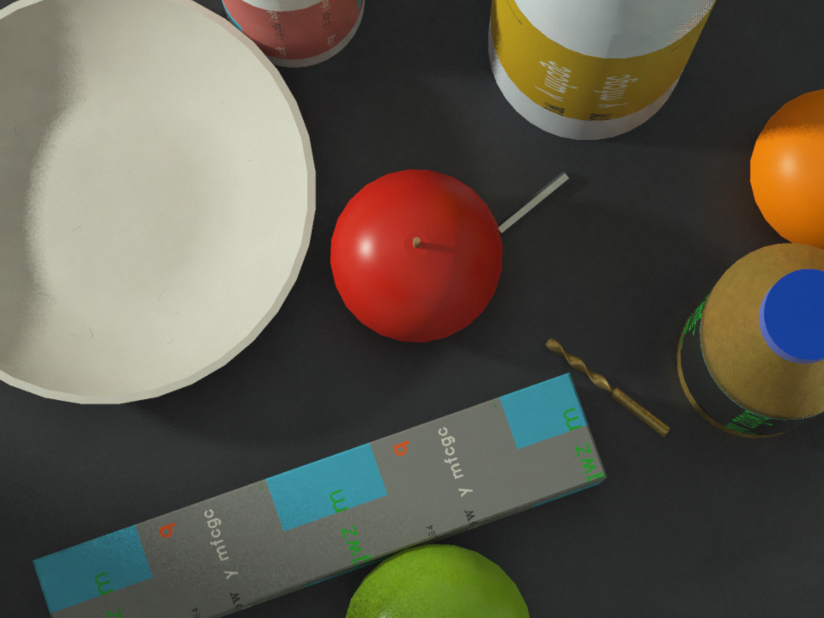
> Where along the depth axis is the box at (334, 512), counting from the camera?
That's 1001 mm.
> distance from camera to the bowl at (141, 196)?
Looks like 1056 mm.
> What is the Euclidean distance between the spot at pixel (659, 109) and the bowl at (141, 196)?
Estimated: 201 mm.
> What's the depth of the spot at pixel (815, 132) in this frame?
About 1008 mm.
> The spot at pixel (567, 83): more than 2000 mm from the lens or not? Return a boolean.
false
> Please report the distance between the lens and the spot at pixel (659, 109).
It's 1064 mm away.
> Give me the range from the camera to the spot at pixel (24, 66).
Estimated at 1051 mm.
